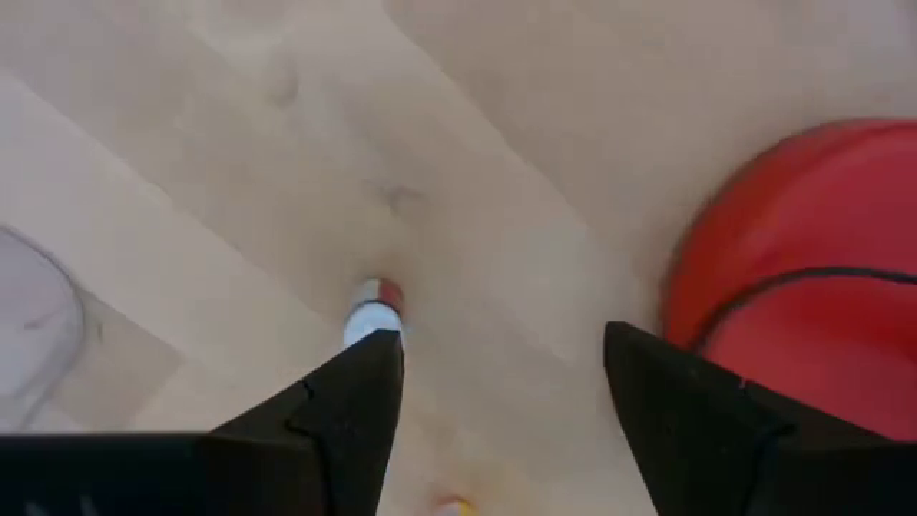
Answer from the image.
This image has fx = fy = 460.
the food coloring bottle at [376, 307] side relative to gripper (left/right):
Left
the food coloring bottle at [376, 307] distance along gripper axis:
44 mm
